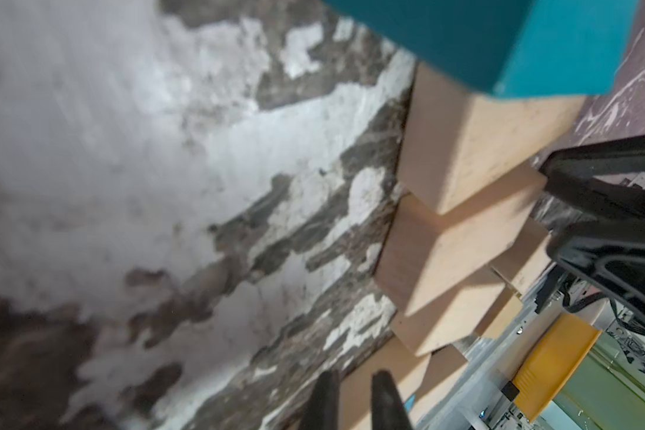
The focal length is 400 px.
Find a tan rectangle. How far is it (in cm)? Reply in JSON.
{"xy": [437, 247], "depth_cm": 9.6}
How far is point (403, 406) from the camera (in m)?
0.081
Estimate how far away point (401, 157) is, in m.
0.088
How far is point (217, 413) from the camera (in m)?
0.097
